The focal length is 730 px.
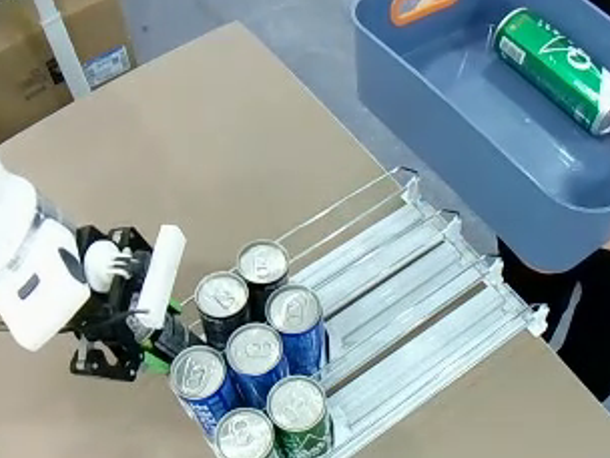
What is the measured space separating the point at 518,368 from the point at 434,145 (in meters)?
0.29

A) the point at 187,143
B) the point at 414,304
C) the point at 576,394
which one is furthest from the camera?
the point at 187,143

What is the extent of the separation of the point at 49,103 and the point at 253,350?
1.76m

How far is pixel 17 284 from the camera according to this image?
19.66 inches

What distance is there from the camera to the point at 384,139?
2106 mm

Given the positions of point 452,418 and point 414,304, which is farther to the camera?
point 414,304

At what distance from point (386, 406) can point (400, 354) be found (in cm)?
6.3

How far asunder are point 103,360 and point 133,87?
0.56 metres

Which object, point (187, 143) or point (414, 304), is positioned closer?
point (414, 304)

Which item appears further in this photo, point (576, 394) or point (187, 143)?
point (187, 143)

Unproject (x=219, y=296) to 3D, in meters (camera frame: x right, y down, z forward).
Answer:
(-0.083, 0.064, 0.694)

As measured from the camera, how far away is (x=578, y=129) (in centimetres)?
63.2

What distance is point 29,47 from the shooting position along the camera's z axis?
77.25 inches

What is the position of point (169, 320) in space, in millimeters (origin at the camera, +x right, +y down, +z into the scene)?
(-129, 84, 672)

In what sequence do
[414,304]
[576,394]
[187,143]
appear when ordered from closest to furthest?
1. [576,394]
2. [414,304]
3. [187,143]

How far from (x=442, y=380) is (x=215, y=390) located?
0.862ft

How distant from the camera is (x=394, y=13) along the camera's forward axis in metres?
0.65

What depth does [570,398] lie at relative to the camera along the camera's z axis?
2.387ft

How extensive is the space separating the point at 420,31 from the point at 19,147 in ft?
2.05

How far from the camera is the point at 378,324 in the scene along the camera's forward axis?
2.615 ft

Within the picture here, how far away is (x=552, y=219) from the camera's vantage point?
20.49 inches

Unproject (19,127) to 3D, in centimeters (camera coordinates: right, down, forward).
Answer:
(-89.7, -33.0, 214.1)

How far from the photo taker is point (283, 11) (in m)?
2.44
